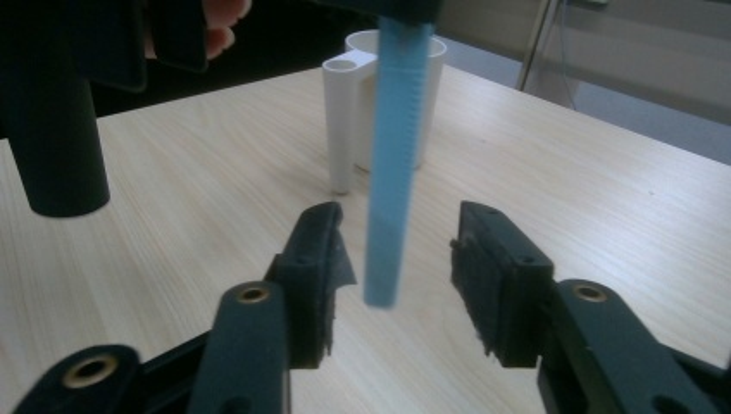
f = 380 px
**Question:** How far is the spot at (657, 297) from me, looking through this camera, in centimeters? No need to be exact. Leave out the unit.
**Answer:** 23

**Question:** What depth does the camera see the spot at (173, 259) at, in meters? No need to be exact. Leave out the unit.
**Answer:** 0.23

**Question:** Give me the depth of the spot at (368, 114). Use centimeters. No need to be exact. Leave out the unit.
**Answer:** 28

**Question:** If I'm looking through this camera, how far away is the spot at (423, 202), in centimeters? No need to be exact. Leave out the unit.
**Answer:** 29

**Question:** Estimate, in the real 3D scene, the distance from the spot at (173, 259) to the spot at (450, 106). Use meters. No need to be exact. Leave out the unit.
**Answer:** 0.33

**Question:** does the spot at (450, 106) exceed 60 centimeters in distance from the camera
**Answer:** no

